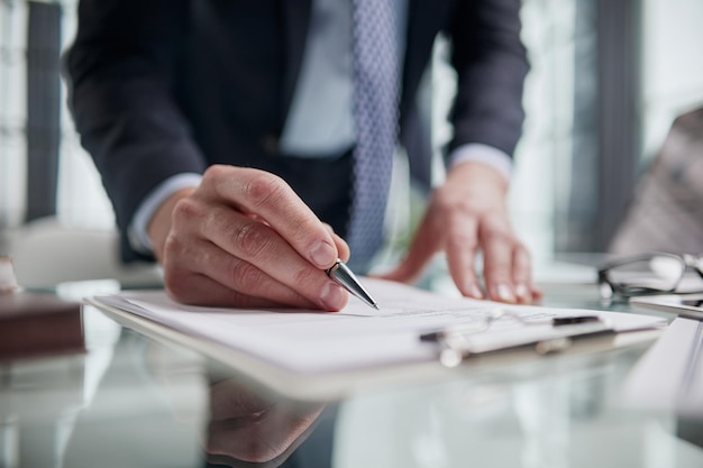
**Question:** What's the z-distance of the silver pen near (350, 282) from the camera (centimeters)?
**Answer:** 40.5 centimetres

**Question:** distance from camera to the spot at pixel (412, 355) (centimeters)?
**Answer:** 29.1 centimetres

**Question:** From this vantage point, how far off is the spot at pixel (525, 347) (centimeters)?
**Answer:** 31.0 centimetres

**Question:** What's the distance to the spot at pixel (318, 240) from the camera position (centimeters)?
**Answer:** 40.2 centimetres

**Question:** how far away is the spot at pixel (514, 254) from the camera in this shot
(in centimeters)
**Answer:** 57.3 centimetres

